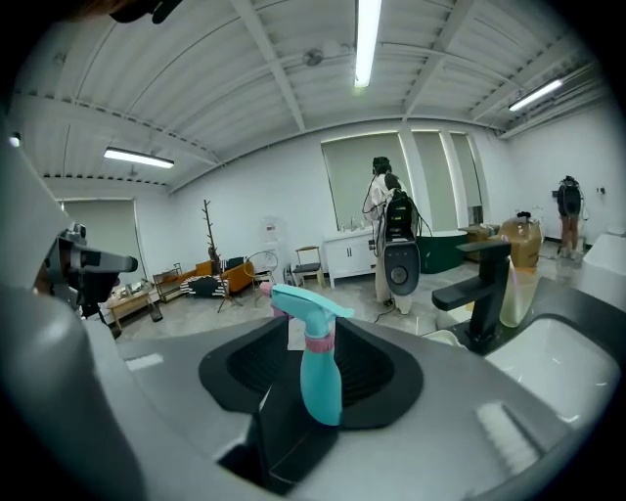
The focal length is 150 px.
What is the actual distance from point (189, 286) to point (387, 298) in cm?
341.1

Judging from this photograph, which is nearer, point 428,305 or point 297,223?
point 428,305

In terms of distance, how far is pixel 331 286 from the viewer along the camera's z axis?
2.164 m

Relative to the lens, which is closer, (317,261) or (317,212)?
(317,261)

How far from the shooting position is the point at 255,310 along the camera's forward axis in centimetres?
181.9

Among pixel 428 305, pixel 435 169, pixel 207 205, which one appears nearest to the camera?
pixel 428 305

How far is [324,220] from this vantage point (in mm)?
2532

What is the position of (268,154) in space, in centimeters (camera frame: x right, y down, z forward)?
(-78.7, -172.5, 249.9)

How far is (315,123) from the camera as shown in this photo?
2057mm

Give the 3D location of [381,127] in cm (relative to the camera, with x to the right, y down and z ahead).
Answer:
(130.4, -213.7, 212.3)

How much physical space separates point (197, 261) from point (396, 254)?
156.85 inches

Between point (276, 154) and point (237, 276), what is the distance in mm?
2319

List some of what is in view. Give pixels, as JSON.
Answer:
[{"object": "spray bottle", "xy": [320, 376]}, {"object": "black faucet", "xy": [481, 295]}, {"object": "soap bottle", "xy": [515, 279]}]

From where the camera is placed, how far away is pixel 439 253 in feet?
5.655

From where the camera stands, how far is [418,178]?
6.930 feet

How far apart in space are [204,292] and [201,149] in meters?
2.609

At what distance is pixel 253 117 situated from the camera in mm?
1759

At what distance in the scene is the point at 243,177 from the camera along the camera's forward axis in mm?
2633
